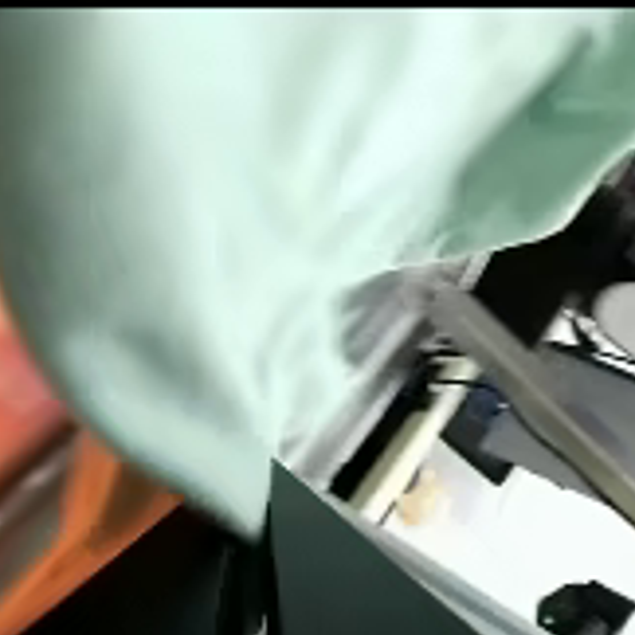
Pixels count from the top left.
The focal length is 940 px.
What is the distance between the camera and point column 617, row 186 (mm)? 695 mm.
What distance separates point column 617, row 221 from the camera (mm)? 674 mm.
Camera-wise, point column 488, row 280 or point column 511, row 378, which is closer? Point column 511, row 378.
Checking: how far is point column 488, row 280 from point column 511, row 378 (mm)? 175 mm.
